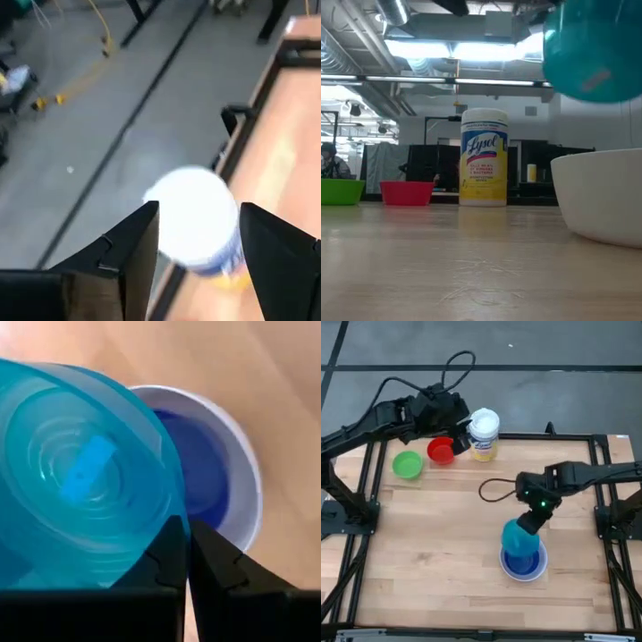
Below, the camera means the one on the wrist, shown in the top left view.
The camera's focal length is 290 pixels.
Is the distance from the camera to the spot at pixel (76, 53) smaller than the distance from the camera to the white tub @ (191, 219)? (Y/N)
N.
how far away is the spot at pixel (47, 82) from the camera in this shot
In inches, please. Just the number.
124.3
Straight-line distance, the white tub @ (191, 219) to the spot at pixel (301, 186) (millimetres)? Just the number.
275
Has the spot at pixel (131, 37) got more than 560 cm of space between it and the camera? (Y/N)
N.
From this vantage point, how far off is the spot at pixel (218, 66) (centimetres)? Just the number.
210.7
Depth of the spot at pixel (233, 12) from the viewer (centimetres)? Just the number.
238.2
